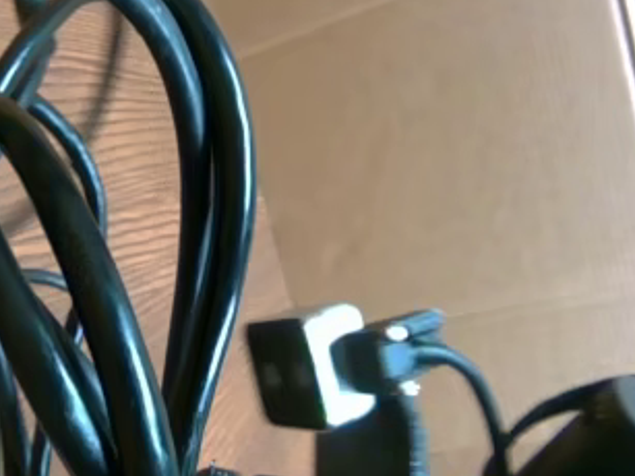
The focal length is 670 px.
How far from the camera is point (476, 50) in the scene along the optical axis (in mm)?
804

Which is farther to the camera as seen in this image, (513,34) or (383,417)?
(513,34)

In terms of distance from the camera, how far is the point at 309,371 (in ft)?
0.746

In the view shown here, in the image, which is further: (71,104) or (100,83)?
(100,83)

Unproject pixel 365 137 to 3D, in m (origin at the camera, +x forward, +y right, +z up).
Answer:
(0.842, 0.053, 0.120)

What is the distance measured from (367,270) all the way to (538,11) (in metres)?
0.339

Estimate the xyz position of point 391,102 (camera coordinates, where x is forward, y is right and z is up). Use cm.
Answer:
(82.9, 8.2, 15.8)

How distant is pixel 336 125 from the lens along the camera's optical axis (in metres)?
0.846

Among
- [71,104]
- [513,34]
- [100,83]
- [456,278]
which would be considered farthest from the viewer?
[456,278]

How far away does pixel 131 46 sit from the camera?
0.593 metres

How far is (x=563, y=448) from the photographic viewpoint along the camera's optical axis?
0.248 meters

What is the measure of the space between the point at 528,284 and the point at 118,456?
803 millimetres

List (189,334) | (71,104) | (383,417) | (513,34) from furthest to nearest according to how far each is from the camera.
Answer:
(513,34) → (71,104) → (383,417) → (189,334)

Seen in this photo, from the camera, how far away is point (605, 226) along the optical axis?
0.810m

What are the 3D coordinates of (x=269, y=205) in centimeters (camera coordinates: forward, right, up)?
(87.9, -6.4, 4.1)

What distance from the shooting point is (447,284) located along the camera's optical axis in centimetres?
85.2

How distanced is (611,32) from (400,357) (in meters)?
0.656

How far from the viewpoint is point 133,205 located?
1.724ft

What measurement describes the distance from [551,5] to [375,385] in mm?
664

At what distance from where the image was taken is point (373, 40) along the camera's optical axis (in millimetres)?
821

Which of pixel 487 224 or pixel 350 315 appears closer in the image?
pixel 350 315

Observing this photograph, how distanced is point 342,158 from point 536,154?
0.702ft

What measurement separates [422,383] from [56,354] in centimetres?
83.5
